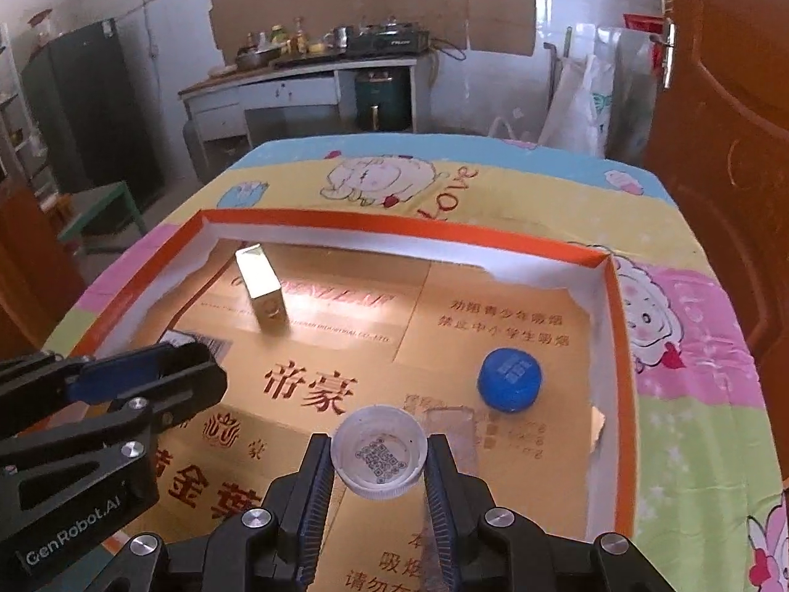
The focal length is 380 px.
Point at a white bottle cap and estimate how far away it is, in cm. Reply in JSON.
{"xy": [380, 443], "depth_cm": 11.7}
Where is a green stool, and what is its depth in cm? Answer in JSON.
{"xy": [88, 204], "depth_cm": 113.7}
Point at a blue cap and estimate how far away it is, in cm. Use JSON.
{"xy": [510, 379], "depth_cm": 16.2}
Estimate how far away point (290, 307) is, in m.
0.225
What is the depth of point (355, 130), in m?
1.547
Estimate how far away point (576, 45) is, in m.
1.232
